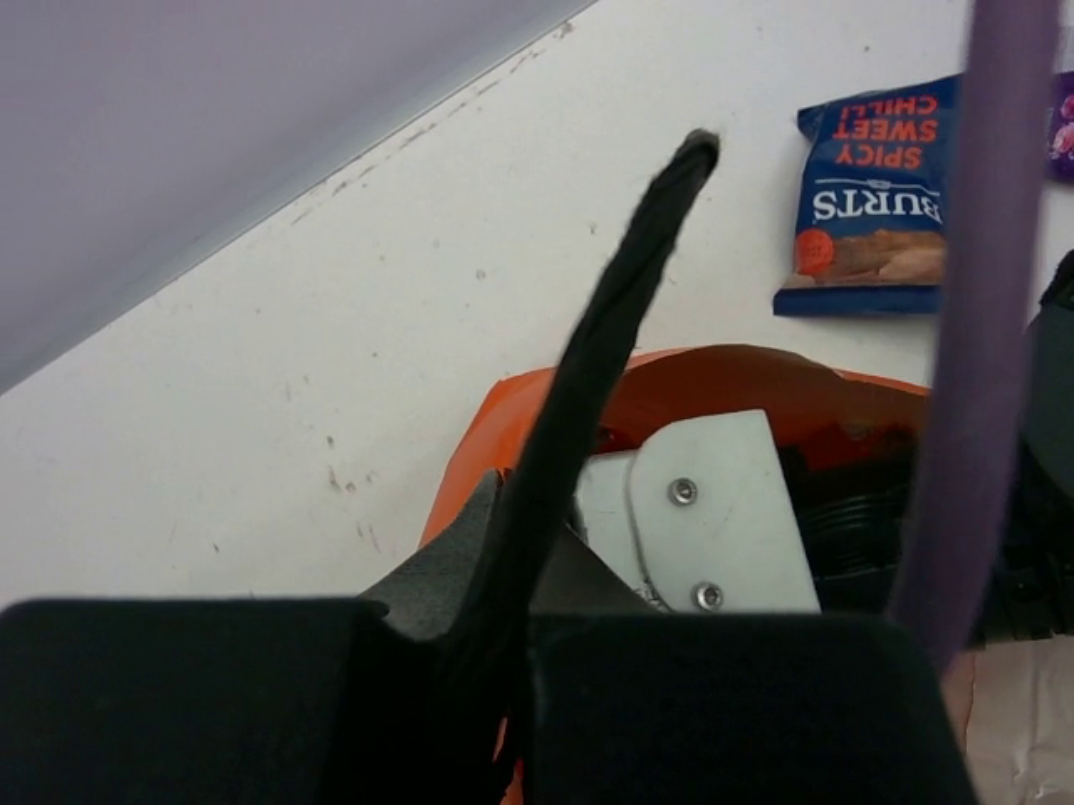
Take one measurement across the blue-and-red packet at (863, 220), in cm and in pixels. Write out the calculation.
Real size ≈ 15.4 cm
Edges: (855, 316), (875, 92)
Size in the image = √((875 − 855)² + (316 − 92)²) = 225 px
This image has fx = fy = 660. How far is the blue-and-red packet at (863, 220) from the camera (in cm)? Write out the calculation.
Distance = focal length × real size ÷ size in the image = 660 × 15.4 ÷ 225 = 45.2 cm
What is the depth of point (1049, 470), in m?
0.102
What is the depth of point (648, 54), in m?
0.528
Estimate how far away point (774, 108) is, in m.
0.494
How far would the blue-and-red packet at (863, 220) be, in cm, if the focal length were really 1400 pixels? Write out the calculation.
Distance = focal length × real size ÷ size in the image = 1400 × 15.4 ÷ 225 = 95.8 cm
